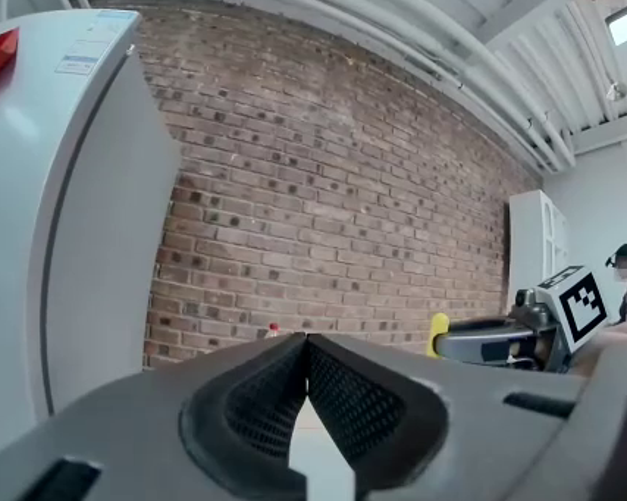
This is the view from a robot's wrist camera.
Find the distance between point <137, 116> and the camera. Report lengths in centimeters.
approximately 31.3cm

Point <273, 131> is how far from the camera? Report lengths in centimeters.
approximately 85.2cm

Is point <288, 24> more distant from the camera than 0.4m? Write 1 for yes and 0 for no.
1

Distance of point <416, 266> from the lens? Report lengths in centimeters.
approximately 111.3cm

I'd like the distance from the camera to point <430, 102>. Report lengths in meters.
approximately 1.217m

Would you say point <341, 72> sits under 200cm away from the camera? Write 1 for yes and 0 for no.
1

